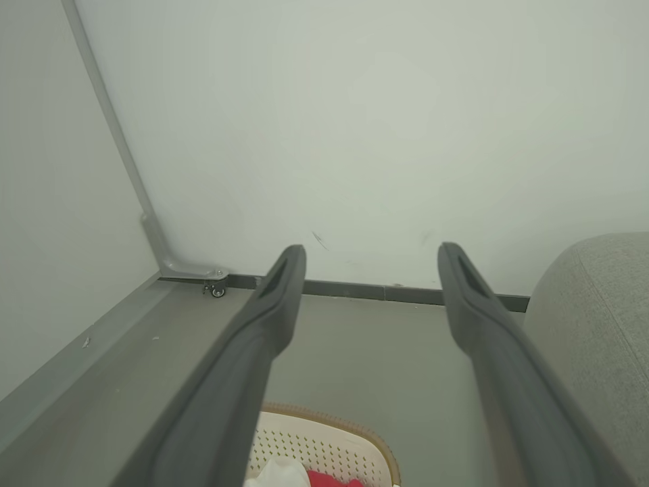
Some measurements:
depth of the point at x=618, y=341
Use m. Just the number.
0.287

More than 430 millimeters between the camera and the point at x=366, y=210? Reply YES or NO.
YES

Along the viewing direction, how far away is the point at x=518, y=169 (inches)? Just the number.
24.3

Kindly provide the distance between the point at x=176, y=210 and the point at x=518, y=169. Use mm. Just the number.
851

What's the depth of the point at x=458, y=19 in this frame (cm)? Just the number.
53.2

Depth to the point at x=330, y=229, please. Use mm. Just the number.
831

